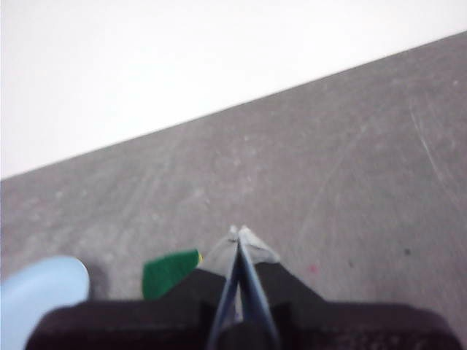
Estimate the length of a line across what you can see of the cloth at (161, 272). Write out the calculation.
True size: about 6.4 cm
Opposite edges: (142, 289), (190, 250)
Size in pixels = sqrt((190 - 142)^2 + (289 - 250)^2) = 62 px
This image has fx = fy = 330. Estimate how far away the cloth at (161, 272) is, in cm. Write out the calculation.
Distance = focal length * true size / size in pixels = 330 * 6.4 / 62 = 34.1 cm
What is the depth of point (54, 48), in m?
0.74
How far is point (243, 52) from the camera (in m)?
0.73
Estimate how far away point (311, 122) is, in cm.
58.9
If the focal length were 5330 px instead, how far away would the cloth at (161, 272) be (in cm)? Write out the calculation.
Distance = focal length * true size / size in pixels = 5330 * 6.4 / 62 = 550.2 cm
